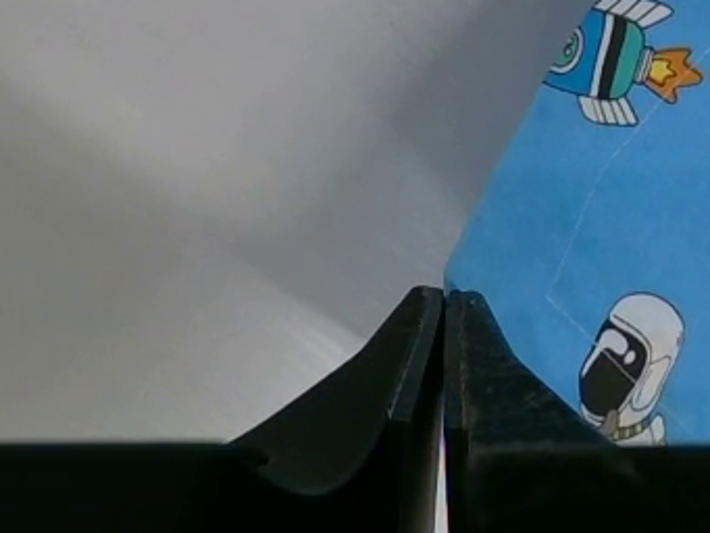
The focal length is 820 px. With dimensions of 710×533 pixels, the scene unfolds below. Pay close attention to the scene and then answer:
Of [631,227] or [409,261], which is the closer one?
[631,227]

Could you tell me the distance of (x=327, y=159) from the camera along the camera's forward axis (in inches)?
8.50

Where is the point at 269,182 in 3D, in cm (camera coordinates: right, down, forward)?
(-2.2, -2.2, 21.6)

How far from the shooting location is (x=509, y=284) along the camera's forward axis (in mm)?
178

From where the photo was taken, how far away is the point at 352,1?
21.0cm

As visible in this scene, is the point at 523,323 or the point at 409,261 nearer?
the point at 523,323

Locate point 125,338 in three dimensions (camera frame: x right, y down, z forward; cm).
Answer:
(-5.7, 1.8, 21.9)

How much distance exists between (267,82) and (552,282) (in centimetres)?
9.0

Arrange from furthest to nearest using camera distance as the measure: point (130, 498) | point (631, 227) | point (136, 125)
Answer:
point (136, 125) > point (631, 227) > point (130, 498)

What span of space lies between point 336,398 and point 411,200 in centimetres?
13.0

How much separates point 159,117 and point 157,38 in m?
0.020

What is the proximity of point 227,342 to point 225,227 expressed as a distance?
30mm

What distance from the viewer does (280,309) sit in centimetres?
22.1

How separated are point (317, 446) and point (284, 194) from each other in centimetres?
14.2

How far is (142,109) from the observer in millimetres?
210

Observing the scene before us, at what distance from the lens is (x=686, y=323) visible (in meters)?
0.174

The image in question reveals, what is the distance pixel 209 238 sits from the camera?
0.217m

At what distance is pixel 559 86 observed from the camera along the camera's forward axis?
7.05 inches

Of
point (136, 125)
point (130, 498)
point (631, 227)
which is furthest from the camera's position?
point (136, 125)

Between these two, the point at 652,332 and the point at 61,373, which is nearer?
the point at 652,332

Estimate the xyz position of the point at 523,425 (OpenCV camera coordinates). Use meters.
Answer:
(0.017, 0.016, 0.083)

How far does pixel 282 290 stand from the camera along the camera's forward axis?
0.723ft

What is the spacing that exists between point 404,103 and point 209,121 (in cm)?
5.0
